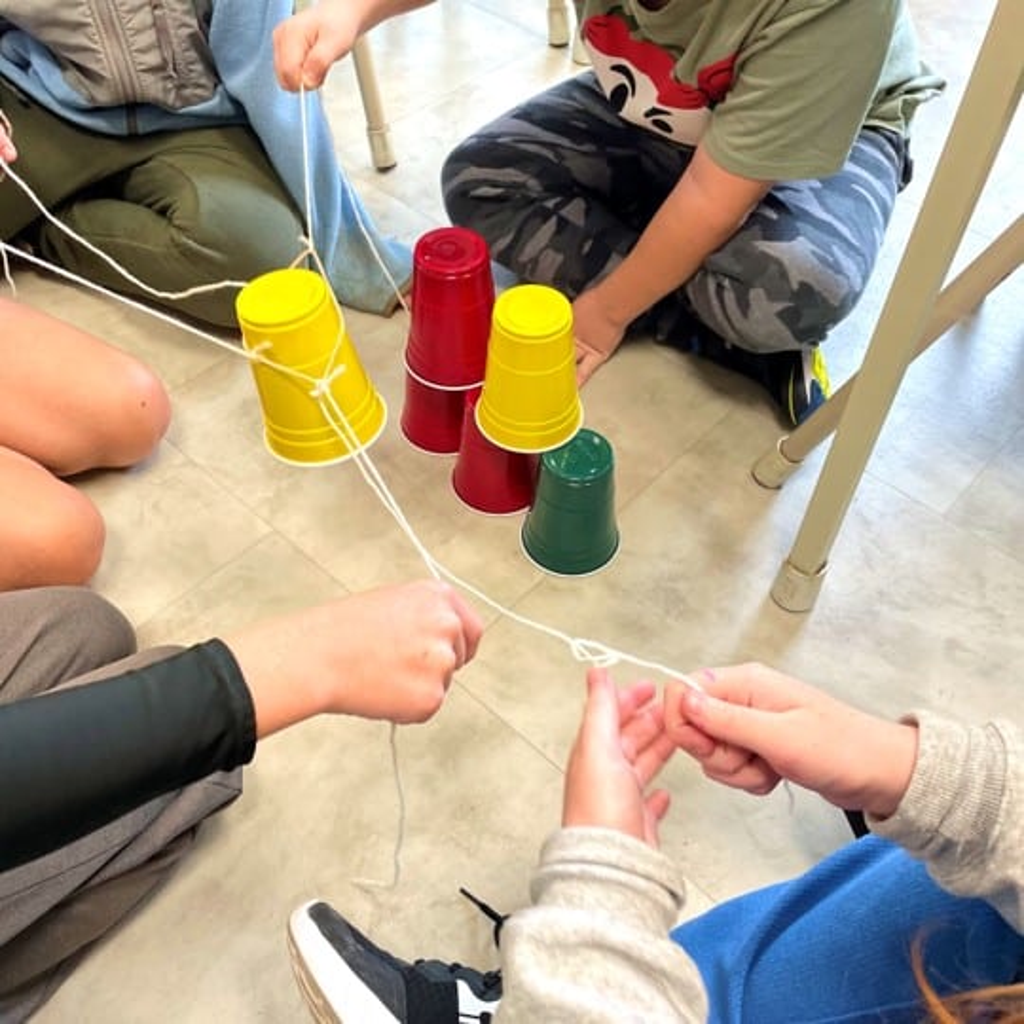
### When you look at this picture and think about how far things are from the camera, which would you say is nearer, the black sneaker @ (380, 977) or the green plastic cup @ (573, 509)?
Out of the black sneaker @ (380, 977) and the green plastic cup @ (573, 509), closest to the camera is the black sneaker.

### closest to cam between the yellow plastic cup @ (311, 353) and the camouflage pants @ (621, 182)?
The yellow plastic cup @ (311, 353) and the camouflage pants @ (621, 182) differ in depth, and the closer of them is the yellow plastic cup.

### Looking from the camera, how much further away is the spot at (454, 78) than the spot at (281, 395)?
The camera's distance to the spot at (454, 78) is greater than its distance to the spot at (281, 395) by 0.656m.

